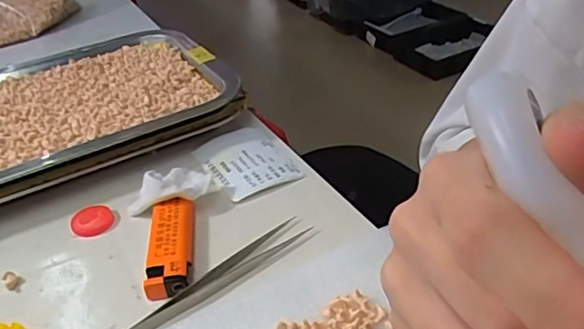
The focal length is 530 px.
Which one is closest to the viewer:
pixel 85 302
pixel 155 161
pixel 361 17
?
pixel 85 302

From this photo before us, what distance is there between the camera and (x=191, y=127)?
379mm

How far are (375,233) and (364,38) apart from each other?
220.8cm

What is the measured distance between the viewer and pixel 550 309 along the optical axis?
0.359 ft

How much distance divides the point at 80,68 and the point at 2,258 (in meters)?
0.206

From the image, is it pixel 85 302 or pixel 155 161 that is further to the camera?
pixel 155 161

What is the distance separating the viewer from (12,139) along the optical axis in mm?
377

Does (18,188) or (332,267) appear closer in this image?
(332,267)

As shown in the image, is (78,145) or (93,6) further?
(93,6)

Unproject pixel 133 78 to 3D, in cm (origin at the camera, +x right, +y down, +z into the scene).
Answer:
(-13.1, -7.1, 44.2)

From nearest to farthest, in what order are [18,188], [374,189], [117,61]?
1. [18,188]
2. [117,61]
3. [374,189]

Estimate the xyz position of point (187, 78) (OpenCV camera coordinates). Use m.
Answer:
(-0.086, -0.071, 0.438)

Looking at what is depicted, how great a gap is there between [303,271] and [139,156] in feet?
0.505

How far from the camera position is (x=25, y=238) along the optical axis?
0.331 meters

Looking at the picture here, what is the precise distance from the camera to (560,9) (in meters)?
0.269

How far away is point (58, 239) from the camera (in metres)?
0.328

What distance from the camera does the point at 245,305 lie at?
10.64 inches

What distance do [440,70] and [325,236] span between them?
201.1 centimetres

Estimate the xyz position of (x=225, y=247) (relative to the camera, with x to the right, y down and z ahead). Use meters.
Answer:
(-0.038, 0.047, 0.303)

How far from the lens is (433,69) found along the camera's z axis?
2.181m

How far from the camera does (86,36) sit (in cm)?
63.9

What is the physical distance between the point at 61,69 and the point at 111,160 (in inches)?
6.08

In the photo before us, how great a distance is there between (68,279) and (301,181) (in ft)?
0.501
